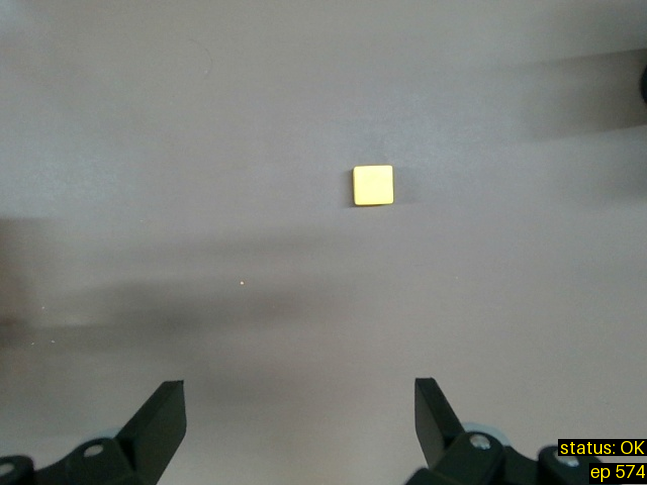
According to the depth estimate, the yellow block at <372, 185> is 50.4 centimeters from the camera.
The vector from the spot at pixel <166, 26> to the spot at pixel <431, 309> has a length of 54.5 centimeters.
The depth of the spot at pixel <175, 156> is 55.7 centimeters.
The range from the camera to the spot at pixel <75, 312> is 59.7 centimeters.
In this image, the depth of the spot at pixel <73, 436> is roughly 62.7 centimeters.
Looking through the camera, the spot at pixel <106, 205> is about 57.2 centimeters away.
